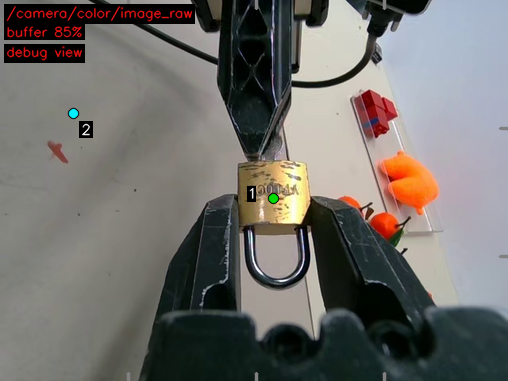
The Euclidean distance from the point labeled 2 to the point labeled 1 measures 15.0 centimeters.
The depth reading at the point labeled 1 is 10.0 centimeters.
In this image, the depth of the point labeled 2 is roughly 18.5 centimeters.
